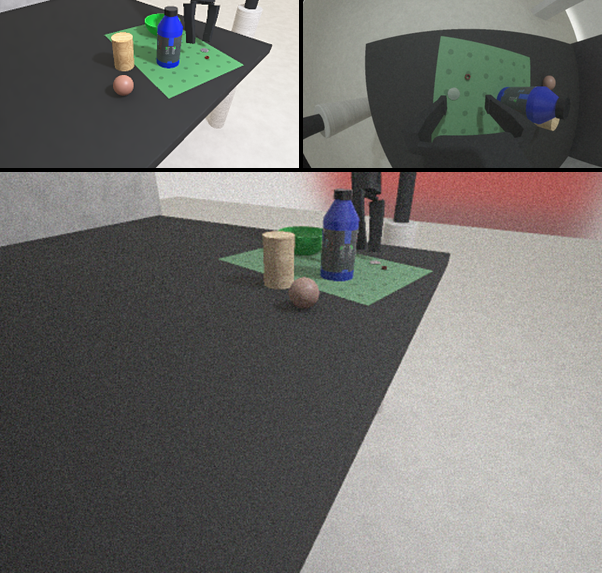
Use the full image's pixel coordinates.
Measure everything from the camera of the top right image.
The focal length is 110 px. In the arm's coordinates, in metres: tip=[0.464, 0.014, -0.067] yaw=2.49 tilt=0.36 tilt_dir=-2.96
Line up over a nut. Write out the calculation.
Nut: pixel (469, 76)
Spot straight below the gripper: (462, 100)
Offset right in the picture: about 0.014 m
Offset up in the picture: about 0.042 m
Picture right, in the arm's axes = (cos(yaw), sin(yaw)) = (cos(2.49), sin(2.49)) = (-0.795, 0.606)
Picture up, in the arm's axes = (-sin(yaw), cos(yaw)) = (-0.606, -0.795)
Move = offset right * picture right + offset up * picture up = 0.014 * (-0.795, 0.606) + 0.042 * (-0.606, -0.795) = (-0.037, -0.025) m
Target = tip + move = (0.464, 0.014) + (-0.037, -0.025) = (0.427, -0.011) m
Length of the move = sqrt((-0.037)^2 + (-0.025)^2) = 0.045 m
Already lined up (within 0.02 m)? 0.045 >= 0.02, so no
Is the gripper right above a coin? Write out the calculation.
Coin: pixel (453, 93)
Spot straight below the gripper: (462, 100)
Offset right in the picture: about -0.015 m
Offset up in the picture: about 0.013 m
Picture right, in the arm's axes = (cos(yaw), sin(yaw)) = (cos(2.49), sin(2.49)) = (-0.795, 0.606)
Picture up, in the arm's axes = (-sin(yaw), cos(yaw)) = (-0.606, -0.795)
Move = offset right * picture right + offset up * picture up = -0.015 * (-0.795, 0.606) + 0.013 * (-0.606, -0.795) = (0.004, -0.019) m
Target = tip + move = (0.464, 0.014) + (0.004, -0.019) = (0.468, -0.005) m
Length of the move = sqrt(0.004^2 + (-0.019)^2) = 0.019 m
Lined up (within 0.02 m)? 0.019 < 0.02, so yes
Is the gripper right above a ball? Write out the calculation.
Ball: pixel (549, 82)
Spot straight below the gripper: (462, 100)
Offset right in the picture: about 0.241 m
Offset up in the picture: about 0.027 m
Picture right, in the arm's axes = (cos(yaw), sin(yaw)) = (cos(2.49), sin(2.49)) = (-0.795, 0.606)
Picture up, in the arm's axes = (-sin(yaw), cos(yaw)) = (-0.606, -0.795)
Move = offset right * picture right + offset up * picture up = 0.241 * (-0.795, 0.606) + 0.027 * (-0.606, -0.795) = (-0.208, 0.125) m
Target = tip + move = (0.464, 0.014) + (-0.208, 0.125) = (0.256, 0.139) m
Length of the move = sqrt((-0.208)^2 + 0.125^2) = 0.243 m
Lined up (within 0.02 m)? 0.243 >= 0.02, so no
